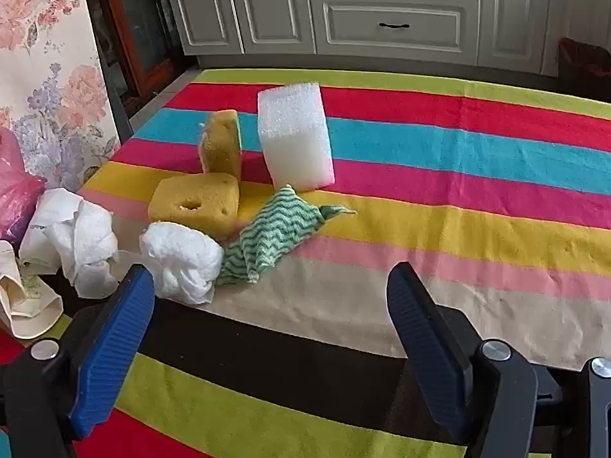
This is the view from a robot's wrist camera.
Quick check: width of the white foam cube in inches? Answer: about 2.0 inches
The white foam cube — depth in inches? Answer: about 11.9 inches
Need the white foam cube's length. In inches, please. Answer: about 3.4 inches
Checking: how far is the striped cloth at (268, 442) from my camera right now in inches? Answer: about 7.0 inches
